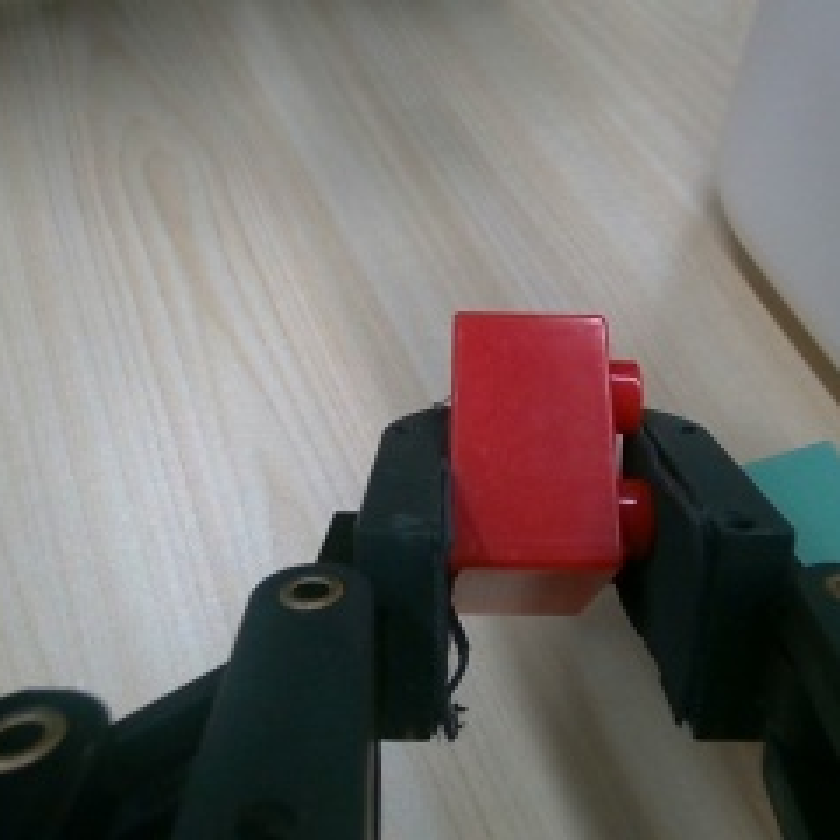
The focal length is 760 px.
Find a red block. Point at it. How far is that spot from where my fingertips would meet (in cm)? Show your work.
Where the fingertips would meet: pixel (531, 463), depth ~ 11.2 cm
Red block: pixel (547, 400), depth ~ 9.5 cm
Ahead = object depth - fingertip depth = 9.5 - 11.2 = -1.7 cm
Right of the fingertips ~ 0.1 cm
Down from the fingertips ~ -0.9 cm
Total distance = sqrt(ahead**2 + right**2 + down**2) = sqrt((-1.7)**2 + 0.1**2 + (-0.9)**2) = 1.9 cm
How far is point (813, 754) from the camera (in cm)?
6.8
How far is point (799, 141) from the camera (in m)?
0.138
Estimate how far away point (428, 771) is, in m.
0.138
